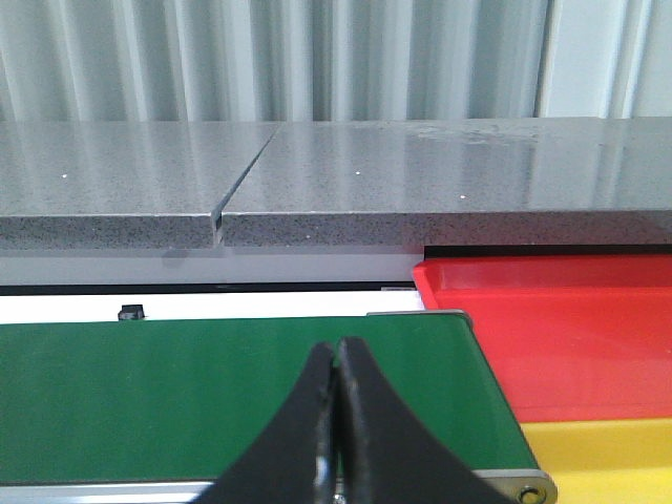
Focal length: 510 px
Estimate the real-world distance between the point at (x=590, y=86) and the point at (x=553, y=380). Approximately 804 millimeters.
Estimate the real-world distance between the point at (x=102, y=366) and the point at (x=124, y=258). Approximately 249 millimeters.
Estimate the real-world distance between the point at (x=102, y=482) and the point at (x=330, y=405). Approximately 214 millimeters.
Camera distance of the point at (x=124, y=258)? Approximately 556 millimeters.
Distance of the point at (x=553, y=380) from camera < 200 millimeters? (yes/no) No.
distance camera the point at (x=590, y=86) Approximately 1021 millimeters.
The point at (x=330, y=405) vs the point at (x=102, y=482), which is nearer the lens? The point at (x=330, y=405).
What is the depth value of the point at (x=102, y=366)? Approximately 328 millimeters.
